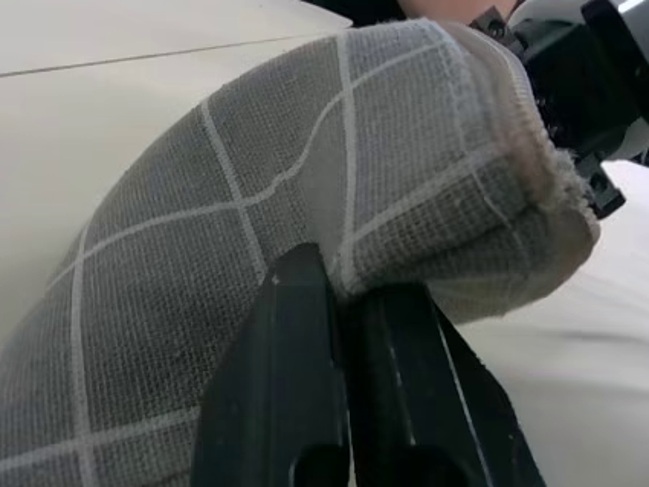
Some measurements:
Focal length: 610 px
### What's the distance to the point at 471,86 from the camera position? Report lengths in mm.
80 mm

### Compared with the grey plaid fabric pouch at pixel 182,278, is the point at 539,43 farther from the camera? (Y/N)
Y

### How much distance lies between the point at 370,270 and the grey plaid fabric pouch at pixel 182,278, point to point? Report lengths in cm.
4.4 cm

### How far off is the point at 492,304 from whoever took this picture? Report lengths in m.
0.093 m

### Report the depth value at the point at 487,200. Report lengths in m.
0.074 m

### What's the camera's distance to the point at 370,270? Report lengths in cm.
7.5 cm

